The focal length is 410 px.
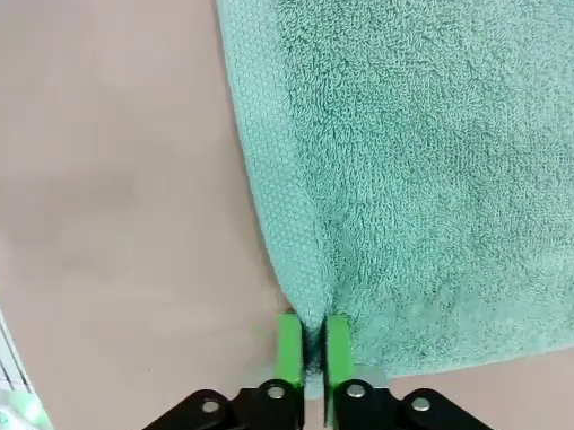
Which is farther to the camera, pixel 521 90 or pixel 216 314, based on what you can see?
pixel 216 314

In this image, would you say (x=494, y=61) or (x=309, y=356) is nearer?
(x=494, y=61)

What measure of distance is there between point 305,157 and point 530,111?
83 millimetres

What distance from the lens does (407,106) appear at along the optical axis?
13.1 centimetres

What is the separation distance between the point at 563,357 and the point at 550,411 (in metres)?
0.036

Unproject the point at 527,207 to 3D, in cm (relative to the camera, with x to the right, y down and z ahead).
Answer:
(8.9, -0.4, 13.6)

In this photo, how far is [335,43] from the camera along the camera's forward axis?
5.05 inches

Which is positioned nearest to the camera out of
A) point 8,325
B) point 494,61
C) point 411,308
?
point 494,61

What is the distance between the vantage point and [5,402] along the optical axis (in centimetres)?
36.7

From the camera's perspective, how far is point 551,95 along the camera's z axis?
124 millimetres

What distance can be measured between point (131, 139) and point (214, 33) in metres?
0.048

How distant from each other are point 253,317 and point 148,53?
0.107 metres

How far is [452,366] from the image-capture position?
0.155m

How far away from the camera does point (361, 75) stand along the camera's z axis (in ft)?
0.428

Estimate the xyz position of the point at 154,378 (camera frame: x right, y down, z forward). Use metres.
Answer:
(-0.061, 0.074, 0.171)

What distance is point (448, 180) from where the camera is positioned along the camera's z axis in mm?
136

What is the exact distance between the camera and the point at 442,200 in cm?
13.8

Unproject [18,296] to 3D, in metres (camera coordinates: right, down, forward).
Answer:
(-0.130, 0.037, 0.167)

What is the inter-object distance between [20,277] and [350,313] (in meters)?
0.149

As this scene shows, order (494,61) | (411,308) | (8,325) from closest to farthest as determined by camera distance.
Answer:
(494,61) < (411,308) < (8,325)

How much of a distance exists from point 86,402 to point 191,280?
102mm

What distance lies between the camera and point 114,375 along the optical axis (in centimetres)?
17.3

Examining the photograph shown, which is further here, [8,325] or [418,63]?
[8,325]
